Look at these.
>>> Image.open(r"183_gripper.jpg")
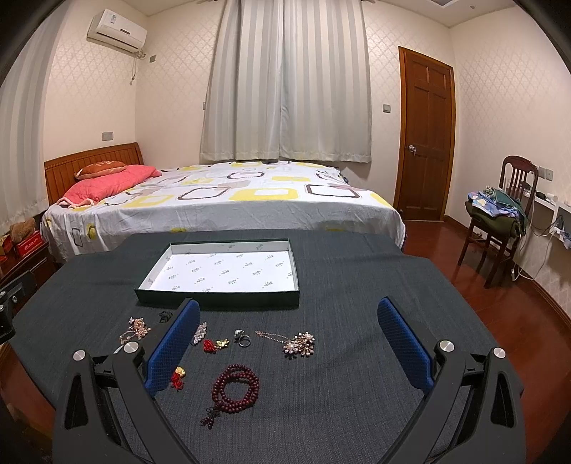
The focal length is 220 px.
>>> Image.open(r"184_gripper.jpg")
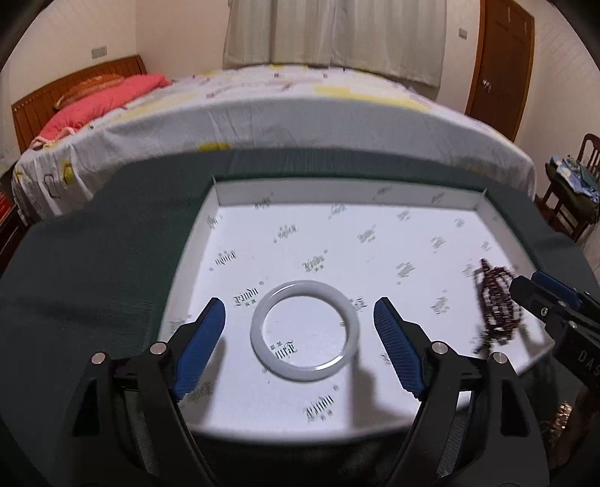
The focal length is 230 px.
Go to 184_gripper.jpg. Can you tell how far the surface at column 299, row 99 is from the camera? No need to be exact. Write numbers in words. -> Thirty-six centimetres
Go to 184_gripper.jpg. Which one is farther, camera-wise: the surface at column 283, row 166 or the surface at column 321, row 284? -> The surface at column 283, row 166
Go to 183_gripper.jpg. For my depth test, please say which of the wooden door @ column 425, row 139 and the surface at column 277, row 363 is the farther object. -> The wooden door @ column 425, row 139
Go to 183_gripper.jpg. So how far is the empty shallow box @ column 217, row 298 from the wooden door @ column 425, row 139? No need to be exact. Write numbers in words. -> Two hundred fifty-three centimetres
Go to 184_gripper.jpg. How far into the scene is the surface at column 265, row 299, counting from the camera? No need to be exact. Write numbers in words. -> Fifteen centimetres
